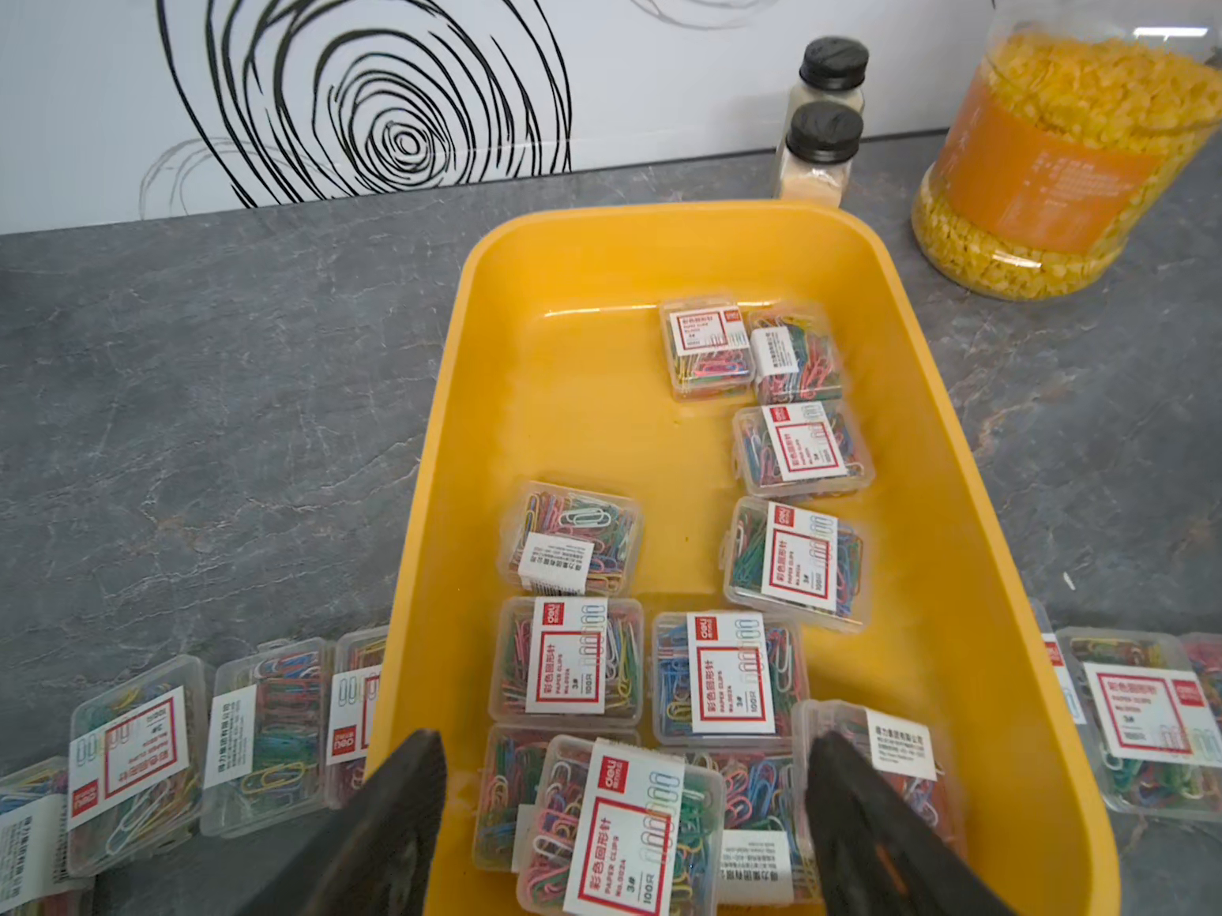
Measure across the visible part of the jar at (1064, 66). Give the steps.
Physical size ~ 13.6 cm
Edge pixels: (996, 9), (1184, 166)
Apparent size = sqrt((1184 - 996)**2 + (166 - 9)**2) = 245 px
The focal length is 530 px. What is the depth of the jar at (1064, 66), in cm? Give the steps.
Distance = focal length * physical size / apparent size = 530 * 13.6 / 245 = 29.4 cm
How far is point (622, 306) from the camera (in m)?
0.38
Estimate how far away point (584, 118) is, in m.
0.48
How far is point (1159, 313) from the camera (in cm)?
37.0
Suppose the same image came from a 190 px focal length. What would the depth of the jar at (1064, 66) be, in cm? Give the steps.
Distance = focal length * physical size / apparent size = 190 * 13.6 / 245 = 10.5 cm
